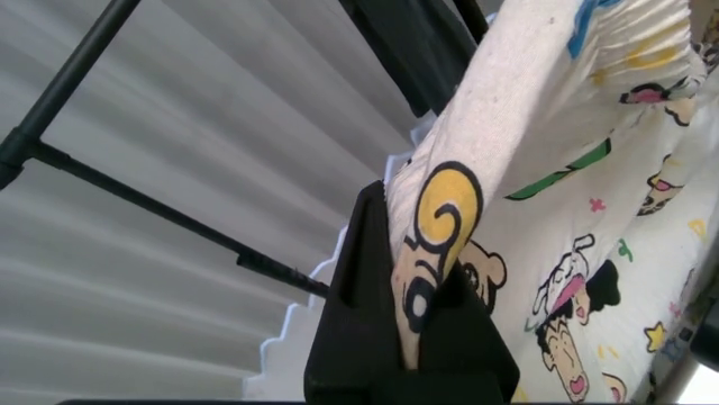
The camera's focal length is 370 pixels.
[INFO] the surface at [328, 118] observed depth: 56.6 inches
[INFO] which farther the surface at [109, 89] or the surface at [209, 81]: The surface at [209, 81]
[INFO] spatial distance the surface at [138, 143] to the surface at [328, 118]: 26.1 inches
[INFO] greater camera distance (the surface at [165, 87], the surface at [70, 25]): The surface at [165, 87]
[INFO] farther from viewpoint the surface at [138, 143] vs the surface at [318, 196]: The surface at [318, 196]
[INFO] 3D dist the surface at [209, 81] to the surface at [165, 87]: 5.2 inches
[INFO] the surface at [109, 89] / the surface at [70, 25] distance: 6.6 inches
